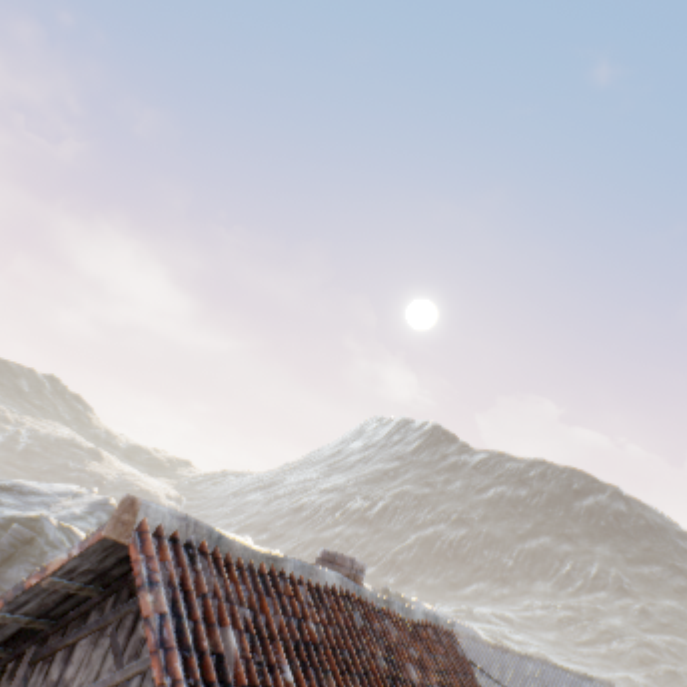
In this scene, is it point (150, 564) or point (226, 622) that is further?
point (226, 622)

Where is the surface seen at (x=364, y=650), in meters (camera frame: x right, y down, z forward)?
(0.21, 3.20, 7.04)

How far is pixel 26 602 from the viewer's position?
5.03 metres

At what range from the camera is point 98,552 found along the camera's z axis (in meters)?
4.93

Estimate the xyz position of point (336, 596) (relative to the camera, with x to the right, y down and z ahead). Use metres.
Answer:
(-0.09, 2.72, 7.23)

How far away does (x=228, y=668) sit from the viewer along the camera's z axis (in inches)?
182

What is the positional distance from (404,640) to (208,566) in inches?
164

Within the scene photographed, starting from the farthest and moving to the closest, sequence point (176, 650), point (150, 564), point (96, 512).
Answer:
point (96, 512) > point (150, 564) > point (176, 650)

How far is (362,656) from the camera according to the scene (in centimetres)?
685

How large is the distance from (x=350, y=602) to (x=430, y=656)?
2302 mm

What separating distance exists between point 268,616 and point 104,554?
1.53 meters

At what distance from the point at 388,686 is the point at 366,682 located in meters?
0.55

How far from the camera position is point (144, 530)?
186 inches

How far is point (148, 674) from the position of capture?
16.1ft

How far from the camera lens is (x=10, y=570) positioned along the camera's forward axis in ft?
104

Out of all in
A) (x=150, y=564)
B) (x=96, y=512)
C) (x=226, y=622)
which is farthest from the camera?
(x=96, y=512)

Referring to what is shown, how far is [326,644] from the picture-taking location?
20.7 ft

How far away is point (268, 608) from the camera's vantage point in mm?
5710

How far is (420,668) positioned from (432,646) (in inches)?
45.7

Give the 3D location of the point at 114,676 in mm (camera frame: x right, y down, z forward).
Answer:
(-1729, 2473, 4985)

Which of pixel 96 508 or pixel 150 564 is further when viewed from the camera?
pixel 96 508

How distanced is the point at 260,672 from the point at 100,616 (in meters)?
1.39

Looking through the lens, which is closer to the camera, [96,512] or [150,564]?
[150,564]
